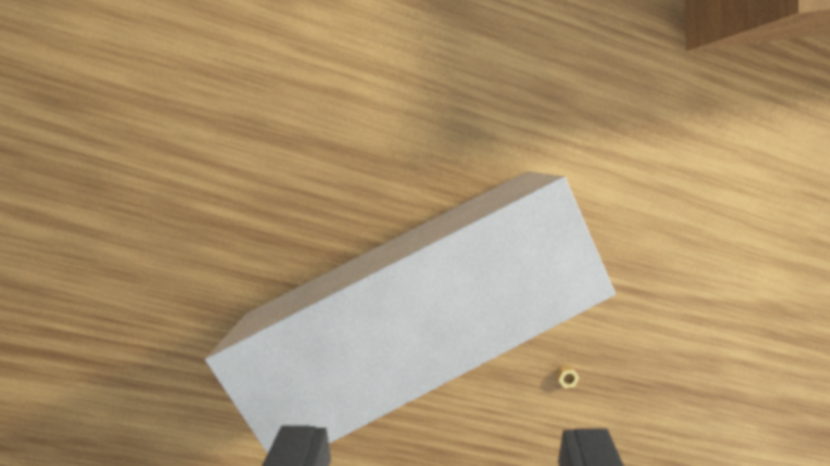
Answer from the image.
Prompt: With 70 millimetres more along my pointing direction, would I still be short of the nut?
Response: yes

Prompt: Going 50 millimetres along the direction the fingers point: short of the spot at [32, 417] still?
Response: yes

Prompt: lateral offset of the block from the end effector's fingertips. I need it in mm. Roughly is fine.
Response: left by 13

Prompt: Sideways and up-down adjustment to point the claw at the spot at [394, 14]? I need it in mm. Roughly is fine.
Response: left by 25 and up by 72

